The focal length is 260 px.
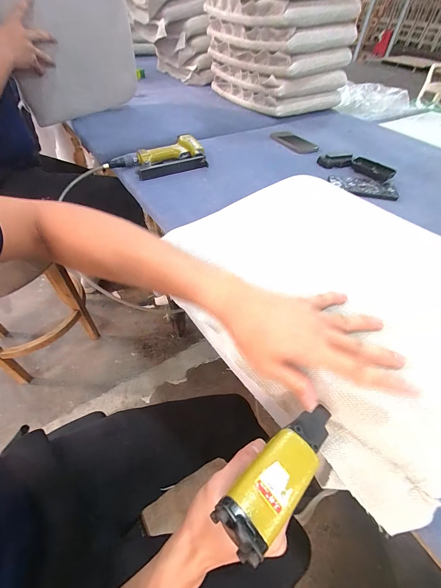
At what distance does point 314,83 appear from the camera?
0.952m

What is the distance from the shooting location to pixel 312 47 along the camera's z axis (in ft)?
2.792

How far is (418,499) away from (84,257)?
41.2 centimetres

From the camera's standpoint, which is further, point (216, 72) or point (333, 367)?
point (216, 72)

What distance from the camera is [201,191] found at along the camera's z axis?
63.1cm

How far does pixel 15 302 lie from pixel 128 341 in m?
0.663

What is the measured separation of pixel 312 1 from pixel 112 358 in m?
1.442

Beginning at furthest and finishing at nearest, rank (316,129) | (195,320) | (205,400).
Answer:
(316,129), (205,400), (195,320)

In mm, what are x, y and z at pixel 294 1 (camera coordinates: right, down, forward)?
(224, -884, 800)

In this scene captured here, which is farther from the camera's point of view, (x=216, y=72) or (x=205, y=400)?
(x=216, y=72)

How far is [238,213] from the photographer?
19.24 inches

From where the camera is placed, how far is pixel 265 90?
0.937 meters

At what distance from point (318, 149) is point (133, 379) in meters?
1.079

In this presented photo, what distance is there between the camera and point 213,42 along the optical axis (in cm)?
100.1

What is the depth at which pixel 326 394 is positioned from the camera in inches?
11.22

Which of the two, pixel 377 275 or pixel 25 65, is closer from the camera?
pixel 377 275

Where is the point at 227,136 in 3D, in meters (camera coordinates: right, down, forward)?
(0.024, -0.524, 0.882)

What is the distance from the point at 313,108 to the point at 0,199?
1.110 m

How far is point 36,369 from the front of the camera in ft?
3.642

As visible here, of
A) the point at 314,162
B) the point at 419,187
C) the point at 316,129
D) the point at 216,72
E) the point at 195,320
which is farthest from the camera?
the point at 216,72

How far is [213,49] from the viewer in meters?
1.032

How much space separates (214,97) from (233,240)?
0.942m

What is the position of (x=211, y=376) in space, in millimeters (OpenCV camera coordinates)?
(-38, 347, 1112)
